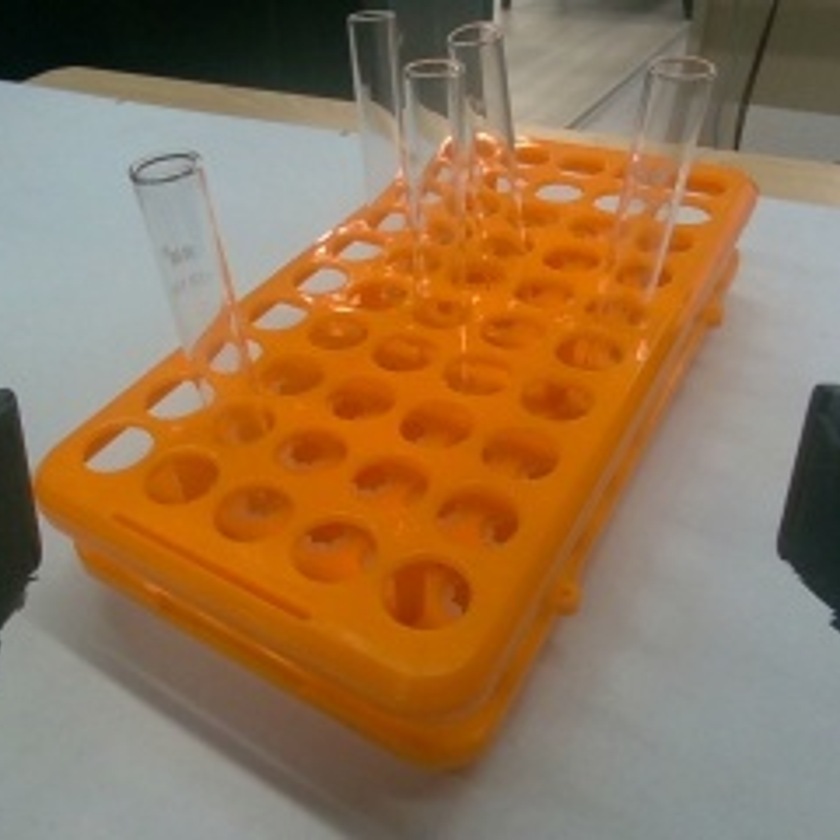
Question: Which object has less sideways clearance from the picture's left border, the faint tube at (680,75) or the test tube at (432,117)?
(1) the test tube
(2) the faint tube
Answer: 1

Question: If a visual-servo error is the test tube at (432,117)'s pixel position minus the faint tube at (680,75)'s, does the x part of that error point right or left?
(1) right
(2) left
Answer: 2

